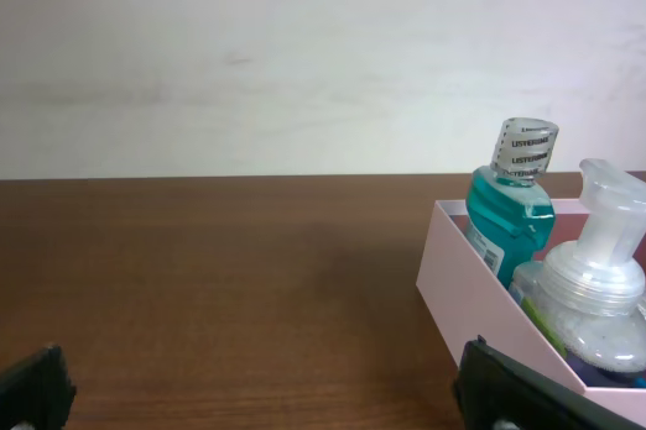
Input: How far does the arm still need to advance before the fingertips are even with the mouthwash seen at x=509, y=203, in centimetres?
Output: 17.0 cm ahead.
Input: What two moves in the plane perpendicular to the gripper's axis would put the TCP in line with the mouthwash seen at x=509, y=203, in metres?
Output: It's 0.158 m to the right and 0.031 m down.
